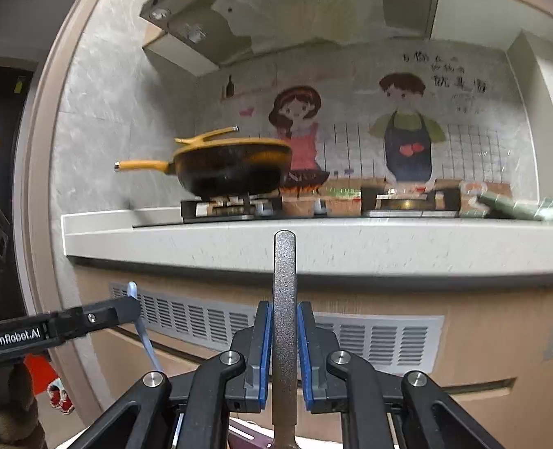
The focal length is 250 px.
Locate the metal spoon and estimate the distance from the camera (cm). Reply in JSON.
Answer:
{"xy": [285, 335], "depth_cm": 11.0}

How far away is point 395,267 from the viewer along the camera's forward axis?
223 millimetres

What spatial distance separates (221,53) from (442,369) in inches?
45.49

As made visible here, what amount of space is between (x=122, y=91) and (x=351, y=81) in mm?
789

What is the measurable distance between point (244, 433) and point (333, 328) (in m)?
0.167

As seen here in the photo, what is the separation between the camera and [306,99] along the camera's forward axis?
0.835 m

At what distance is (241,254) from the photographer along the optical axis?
0.934ft

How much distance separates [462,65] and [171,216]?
1244 millimetres

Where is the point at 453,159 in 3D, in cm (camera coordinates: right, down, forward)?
(58.0, -22.9, 66.3)

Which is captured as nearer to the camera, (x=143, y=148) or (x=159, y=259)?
(x=159, y=259)

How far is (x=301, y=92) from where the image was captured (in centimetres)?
83.9

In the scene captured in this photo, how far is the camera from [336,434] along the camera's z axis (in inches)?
10.85

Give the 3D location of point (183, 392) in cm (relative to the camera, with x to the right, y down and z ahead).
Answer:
(-3.1, 5.4, 6.5)

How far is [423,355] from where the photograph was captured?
23.3 cm

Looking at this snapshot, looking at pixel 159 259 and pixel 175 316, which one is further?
pixel 175 316

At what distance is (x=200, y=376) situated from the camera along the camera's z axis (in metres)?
0.068

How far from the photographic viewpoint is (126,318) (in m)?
0.141

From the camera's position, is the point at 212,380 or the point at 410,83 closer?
the point at 212,380
